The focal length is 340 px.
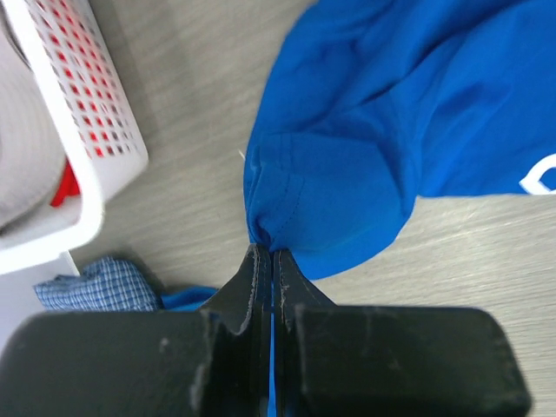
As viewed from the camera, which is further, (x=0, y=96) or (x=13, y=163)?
(x=13, y=163)

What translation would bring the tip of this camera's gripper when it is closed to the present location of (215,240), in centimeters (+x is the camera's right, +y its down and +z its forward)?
(-5.4, 0.9, 16.4)

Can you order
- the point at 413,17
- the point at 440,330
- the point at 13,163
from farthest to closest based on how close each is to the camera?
1. the point at 13,163
2. the point at 413,17
3. the point at 440,330

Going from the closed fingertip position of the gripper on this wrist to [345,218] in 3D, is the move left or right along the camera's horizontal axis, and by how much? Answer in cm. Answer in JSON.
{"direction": "right", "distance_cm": 4.2}

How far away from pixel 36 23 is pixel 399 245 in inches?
10.95

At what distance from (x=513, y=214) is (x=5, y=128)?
0.389 m

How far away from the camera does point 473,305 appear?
0.259 metres

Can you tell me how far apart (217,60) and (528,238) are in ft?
0.856

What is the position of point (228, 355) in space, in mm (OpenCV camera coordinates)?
(-6, 19, 43)

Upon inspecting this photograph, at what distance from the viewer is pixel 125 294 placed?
31.2 centimetres

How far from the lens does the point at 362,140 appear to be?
0.218 metres

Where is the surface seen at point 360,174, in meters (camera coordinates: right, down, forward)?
(0.050, -0.022, 0.209)

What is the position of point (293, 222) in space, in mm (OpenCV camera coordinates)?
(7, 6, 178)

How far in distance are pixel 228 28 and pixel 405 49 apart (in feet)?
0.431

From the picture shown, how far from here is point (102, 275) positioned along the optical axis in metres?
0.310

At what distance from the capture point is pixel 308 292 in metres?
0.091

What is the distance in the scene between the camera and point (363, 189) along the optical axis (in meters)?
0.206

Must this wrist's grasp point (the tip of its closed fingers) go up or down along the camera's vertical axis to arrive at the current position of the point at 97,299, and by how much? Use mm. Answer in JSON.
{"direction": "down", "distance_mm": 62}

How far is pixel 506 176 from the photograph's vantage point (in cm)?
21.7

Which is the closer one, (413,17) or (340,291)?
(413,17)

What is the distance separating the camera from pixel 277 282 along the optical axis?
0.100 m

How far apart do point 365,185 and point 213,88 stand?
0.486 ft

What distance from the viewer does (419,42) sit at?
20.0 centimetres

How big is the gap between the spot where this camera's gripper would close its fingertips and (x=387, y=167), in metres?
0.104

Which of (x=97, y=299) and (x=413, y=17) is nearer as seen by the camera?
(x=413, y=17)

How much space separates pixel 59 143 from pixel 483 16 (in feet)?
1.041

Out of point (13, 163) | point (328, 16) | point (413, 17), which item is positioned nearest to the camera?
point (413, 17)
